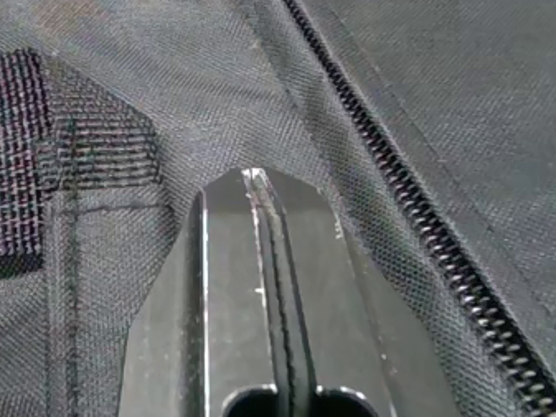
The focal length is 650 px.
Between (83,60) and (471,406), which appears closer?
(471,406)

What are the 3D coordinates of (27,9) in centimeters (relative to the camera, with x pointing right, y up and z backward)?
(-5.5, 4.3, -13.3)

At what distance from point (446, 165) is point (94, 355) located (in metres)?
0.064

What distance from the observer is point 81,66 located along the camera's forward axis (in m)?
0.122

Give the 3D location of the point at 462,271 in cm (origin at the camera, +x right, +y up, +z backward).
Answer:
(2.5, -0.8, -9.3)

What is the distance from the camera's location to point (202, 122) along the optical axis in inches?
4.53

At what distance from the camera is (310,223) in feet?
0.248

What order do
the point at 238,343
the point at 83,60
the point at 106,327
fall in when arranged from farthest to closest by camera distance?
the point at 83,60
the point at 106,327
the point at 238,343

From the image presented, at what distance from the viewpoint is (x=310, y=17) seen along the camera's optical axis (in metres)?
0.130

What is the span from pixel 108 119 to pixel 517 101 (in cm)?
7.8

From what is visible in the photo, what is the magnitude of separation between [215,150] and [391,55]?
0.151 feet

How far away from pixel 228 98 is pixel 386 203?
37 mm

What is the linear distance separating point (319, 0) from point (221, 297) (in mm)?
88

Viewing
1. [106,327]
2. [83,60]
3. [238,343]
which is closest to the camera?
[238,343]

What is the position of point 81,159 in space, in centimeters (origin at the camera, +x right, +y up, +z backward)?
(-3.3, 0.8, -10.5)

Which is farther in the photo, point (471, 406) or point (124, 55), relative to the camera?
point (124, 55)

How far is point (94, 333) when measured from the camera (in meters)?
0.089

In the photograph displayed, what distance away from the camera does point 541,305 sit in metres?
0.096

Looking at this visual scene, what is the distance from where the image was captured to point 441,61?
13.4 centimetres

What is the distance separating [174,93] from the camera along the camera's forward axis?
4.73 inches

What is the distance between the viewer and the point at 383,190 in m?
0.104
